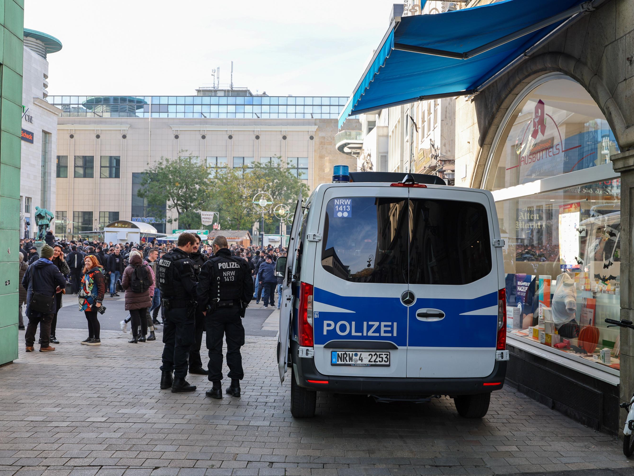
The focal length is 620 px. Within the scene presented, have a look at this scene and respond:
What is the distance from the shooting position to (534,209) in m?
9.07

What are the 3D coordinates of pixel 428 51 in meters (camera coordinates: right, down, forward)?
(1.36, -2.27, 7.53)

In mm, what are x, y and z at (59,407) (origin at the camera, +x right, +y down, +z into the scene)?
(-2674, 1761, 6452)

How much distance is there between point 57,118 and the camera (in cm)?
6233

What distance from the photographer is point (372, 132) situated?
4657 cm

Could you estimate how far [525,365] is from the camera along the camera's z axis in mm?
7912

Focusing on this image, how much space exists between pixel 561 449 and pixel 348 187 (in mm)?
2982

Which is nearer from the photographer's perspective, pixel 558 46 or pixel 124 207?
pixel 558 46

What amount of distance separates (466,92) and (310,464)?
7.81 meters

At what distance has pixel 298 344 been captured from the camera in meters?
5.59

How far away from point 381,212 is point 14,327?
5929 millimetres

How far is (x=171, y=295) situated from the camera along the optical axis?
746 centimetres

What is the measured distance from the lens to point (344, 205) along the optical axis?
5.59 meters

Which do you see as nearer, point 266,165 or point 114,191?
point 266,165

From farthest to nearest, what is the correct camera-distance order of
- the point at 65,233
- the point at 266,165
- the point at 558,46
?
1. the point at 65,233
2. the point at 266,165
3. the point at 558,46

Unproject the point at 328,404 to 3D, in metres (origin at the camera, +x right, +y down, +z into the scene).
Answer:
(0.13, 1.91, 7.10)

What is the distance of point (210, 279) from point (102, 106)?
74656 millimetres

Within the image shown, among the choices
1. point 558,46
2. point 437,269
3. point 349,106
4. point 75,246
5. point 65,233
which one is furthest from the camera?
point 65,233

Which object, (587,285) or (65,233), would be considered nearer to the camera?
(587,285)

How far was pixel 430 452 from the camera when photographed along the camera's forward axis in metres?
5.27

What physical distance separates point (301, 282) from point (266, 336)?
7.60 meters

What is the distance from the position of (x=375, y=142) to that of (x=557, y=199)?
124 ft

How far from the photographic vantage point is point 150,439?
5.44 meters
